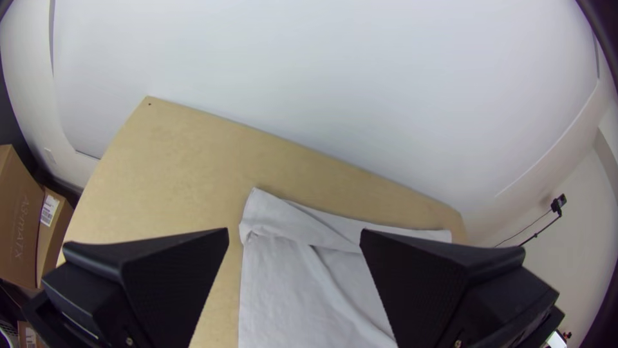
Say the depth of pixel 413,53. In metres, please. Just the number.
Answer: 0.35
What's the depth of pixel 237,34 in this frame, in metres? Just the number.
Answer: 0.34
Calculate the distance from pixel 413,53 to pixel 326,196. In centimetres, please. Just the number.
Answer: 37
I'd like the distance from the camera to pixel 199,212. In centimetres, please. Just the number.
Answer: 34
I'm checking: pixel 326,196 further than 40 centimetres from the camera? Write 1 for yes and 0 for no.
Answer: 1
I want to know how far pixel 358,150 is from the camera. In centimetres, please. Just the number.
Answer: 58
